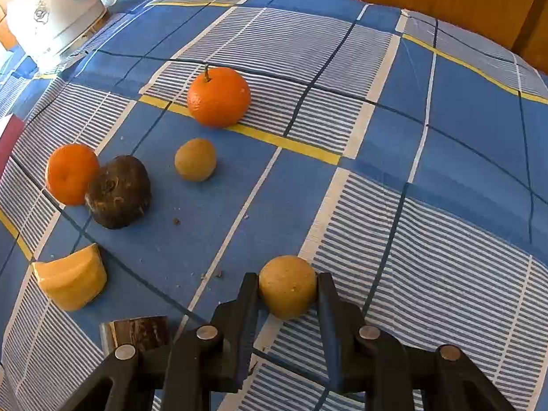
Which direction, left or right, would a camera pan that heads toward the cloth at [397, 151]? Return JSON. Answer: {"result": "right"}
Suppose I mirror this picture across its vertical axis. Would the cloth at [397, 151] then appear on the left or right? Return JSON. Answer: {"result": "left"}
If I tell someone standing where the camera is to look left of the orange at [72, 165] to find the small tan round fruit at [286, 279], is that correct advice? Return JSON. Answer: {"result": "no"}
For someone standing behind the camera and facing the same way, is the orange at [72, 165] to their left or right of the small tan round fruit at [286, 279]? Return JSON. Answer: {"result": "left"}
